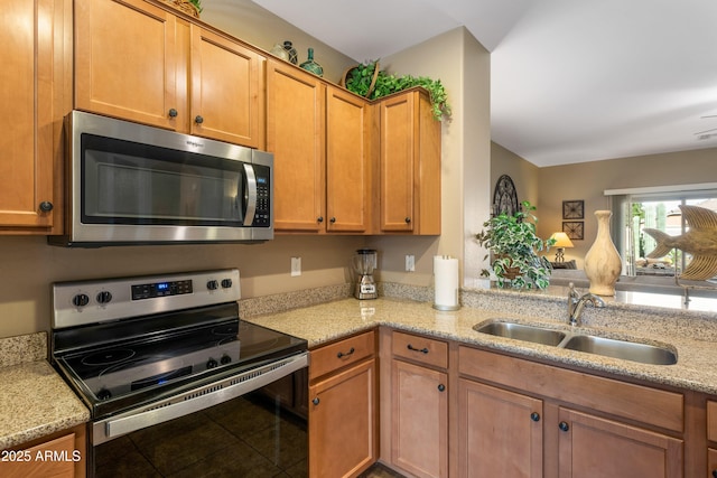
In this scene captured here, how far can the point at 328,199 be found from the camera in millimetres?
2100

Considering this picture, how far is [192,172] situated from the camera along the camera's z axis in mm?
1456

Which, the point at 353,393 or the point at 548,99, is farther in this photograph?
the point at 548,99

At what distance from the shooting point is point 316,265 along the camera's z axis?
2.43 meters

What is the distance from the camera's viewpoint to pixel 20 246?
1344 mm

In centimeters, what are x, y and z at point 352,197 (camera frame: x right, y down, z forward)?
(-4, -26, 224)

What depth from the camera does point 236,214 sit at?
1.59 meters

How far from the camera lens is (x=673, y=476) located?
3.89ft

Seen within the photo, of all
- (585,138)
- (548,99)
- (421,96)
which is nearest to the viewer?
(421,96)

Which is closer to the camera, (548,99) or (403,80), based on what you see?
(403,80)

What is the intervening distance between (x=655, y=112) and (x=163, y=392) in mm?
5284

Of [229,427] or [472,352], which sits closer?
[229,427]

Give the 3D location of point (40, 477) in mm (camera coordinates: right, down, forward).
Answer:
(-816, 613, 919)

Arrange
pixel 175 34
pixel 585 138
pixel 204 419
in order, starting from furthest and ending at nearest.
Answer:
pixel 585 138
pixel 175 34
pixel 204 419

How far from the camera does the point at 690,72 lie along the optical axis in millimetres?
3002

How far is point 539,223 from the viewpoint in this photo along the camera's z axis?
7449mm

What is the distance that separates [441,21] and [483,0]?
0.28m

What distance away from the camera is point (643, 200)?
6402 millimetres

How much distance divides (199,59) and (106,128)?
0.52 m

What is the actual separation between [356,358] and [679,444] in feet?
4.09

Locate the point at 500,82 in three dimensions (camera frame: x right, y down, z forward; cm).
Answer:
(126, -140, 319)

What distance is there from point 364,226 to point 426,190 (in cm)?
45

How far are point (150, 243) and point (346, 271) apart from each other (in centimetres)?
148
